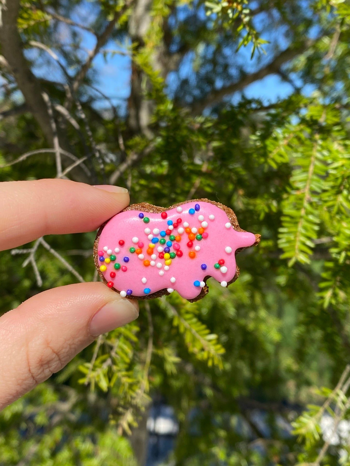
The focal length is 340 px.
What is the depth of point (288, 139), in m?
0.096
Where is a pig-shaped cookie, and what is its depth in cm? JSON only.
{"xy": [171, 249], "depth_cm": 8.9}
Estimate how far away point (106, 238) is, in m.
0.091
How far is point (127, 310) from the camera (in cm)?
8.8
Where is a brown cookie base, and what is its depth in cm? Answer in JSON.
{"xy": [159, 210], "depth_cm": 9.4}
